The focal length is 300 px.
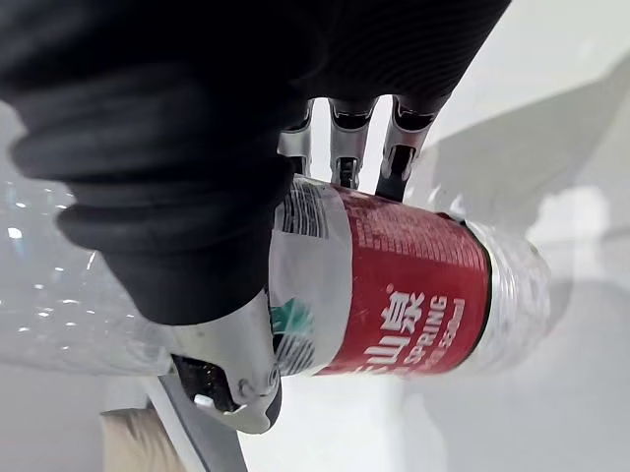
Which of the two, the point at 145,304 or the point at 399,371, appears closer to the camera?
the point at 145,304

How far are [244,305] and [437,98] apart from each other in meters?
0.08

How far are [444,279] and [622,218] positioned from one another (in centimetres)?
7.5

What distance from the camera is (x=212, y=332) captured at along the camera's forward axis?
0.07 meters

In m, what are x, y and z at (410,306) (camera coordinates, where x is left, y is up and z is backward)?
(-0.034, -0.019, -0.096)

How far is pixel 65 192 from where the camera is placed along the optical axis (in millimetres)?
73

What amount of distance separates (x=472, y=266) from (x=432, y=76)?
0.07m

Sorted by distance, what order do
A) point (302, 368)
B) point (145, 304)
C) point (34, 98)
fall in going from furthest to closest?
point (302, 368) → point (145, 304) → point (34, 98)

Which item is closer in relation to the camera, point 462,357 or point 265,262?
point 265,262

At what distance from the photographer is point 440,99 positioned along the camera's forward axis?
0.09 metres

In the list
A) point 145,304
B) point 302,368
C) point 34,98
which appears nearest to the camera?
point 34,98

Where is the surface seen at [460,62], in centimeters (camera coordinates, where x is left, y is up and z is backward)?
(-3.7, 4.5, -7.2)

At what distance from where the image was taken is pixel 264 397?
0.08m

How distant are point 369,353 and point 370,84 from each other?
8.1 centimetres

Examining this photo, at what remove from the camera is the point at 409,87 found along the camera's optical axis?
0.255 feet

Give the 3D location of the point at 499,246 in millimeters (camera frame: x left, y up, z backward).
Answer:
(-77, 0, -119)

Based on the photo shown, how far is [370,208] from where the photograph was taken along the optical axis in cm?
10.3

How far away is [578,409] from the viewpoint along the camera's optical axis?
116 mm

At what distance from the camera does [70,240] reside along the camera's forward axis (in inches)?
2.17

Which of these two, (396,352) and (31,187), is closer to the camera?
(31,187)

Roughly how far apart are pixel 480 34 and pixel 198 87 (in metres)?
0.06

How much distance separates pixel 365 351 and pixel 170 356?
0.190ft

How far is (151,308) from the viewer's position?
0.06 metres
